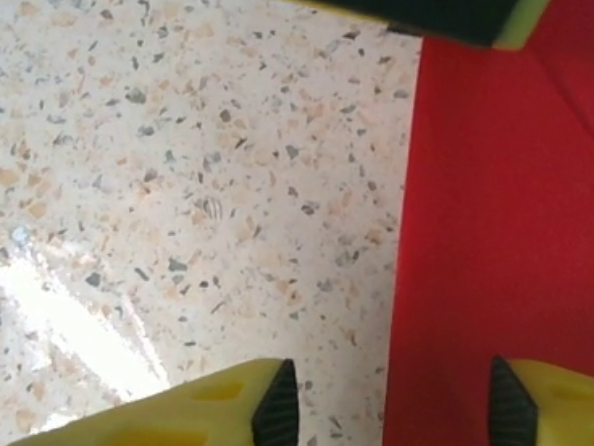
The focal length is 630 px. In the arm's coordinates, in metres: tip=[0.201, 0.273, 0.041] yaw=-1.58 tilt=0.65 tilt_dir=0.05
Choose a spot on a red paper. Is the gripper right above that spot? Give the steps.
Red paper: at (593, 165)
Where the gripper would land: (401, 363)
Offset right in the image ~ 0.040 m
Offset up in the image ~ 0.039 m
Image right, in the arm's axes = (cos(yaw), sin(yaw)) = (cos(-1.58), sin(-1.58)) = (-0.009, -1.000)
Image up, in the arm's axes = (-sin(yaw), cos(yaw)) = (1.000, -0.009)
Move = offset right * image right + offset up * image up = 0.040 * (-0.009, -1.000) + 0.039 * (1.000, -0.009) = (0.039, -0.040) m
Goal = tip + move = (0.201, 0.273) + (0.039, -0.040) = (0.240, 0.233) m
Distance to move = sqrt(0.039**2 + (-0.040)**2) = 0.056 m
Lined up (within 0.02 m)? 0.056 >= 0.02, so no
